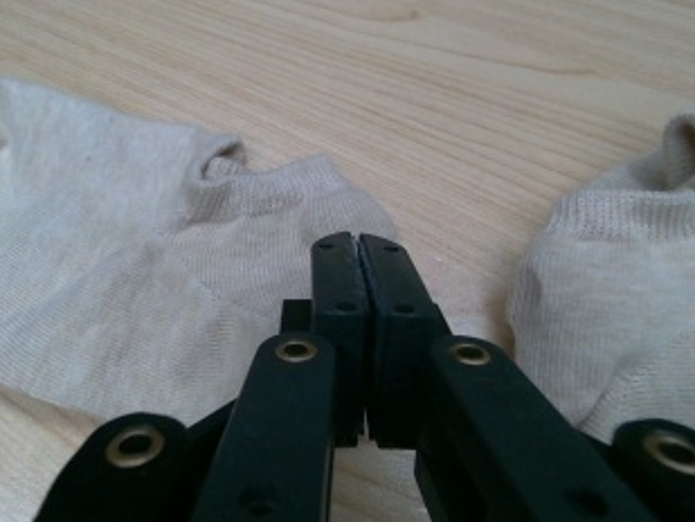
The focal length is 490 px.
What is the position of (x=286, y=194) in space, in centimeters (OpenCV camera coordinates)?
(-1.5, -1.6, 12.1)

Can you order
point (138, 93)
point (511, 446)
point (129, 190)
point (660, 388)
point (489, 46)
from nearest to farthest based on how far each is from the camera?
point (511, 446), point (660, 388), point (129, 190), point (138, 93), point (489, 46)

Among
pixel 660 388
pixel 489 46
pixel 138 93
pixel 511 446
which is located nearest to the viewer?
pixel 511 446

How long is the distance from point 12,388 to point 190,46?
0.413 ft

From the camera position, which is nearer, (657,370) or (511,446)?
(511,446)

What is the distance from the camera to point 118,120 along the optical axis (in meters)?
0.147

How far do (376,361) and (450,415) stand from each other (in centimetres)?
1.7

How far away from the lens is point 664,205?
0.114 metres

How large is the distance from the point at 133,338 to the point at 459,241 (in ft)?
0.290

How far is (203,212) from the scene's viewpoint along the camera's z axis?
120 mm

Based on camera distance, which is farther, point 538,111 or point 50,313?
point 538,111

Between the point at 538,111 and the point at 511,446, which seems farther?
the point at 538,111

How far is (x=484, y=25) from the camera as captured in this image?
186 mm

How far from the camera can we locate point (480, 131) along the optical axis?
0.520 ft

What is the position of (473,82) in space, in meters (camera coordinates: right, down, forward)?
(0.043, -0.061, 0.170)

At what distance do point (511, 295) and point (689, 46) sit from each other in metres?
0.141

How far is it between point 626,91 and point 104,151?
0.172m

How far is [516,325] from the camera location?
4.48 inches

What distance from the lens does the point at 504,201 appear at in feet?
0.476

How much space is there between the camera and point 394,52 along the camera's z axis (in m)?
0.175

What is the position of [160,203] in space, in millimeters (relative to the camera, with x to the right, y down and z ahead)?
(-48, -15, 122)

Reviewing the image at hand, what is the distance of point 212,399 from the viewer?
93 mm

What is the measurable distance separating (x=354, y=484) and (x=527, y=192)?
0.095 m
